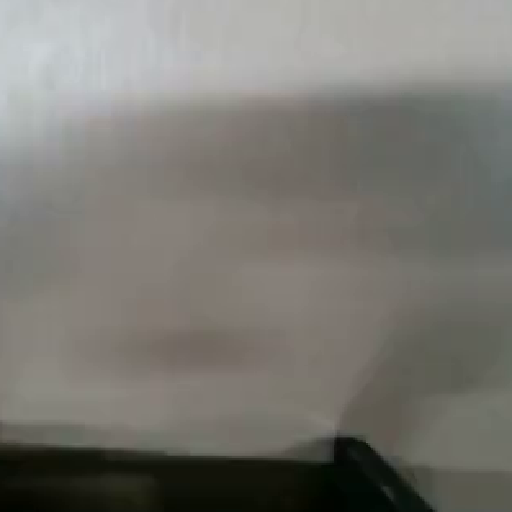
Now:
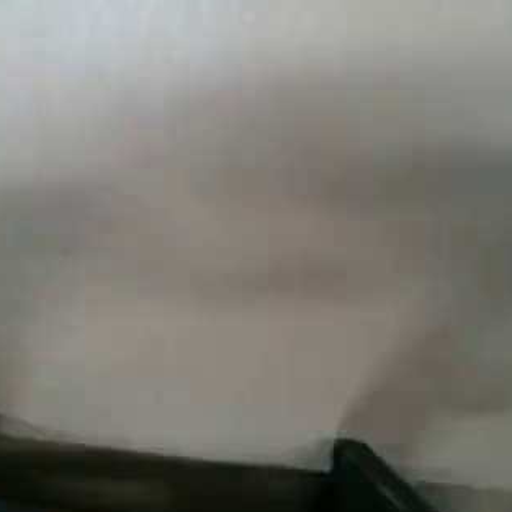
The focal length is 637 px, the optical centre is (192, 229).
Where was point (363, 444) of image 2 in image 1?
on the gripper
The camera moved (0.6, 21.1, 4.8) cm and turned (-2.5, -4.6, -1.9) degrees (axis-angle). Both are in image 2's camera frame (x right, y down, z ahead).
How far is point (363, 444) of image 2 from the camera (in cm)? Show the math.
Match in image 1: it moves with the camera, so can't triangulate
Depth by eye ≈ 12.9 cm
